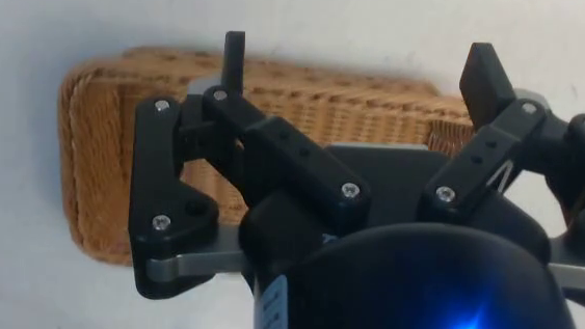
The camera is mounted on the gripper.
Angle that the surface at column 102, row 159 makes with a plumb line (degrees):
22
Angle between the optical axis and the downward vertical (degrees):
39
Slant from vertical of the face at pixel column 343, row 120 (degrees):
87
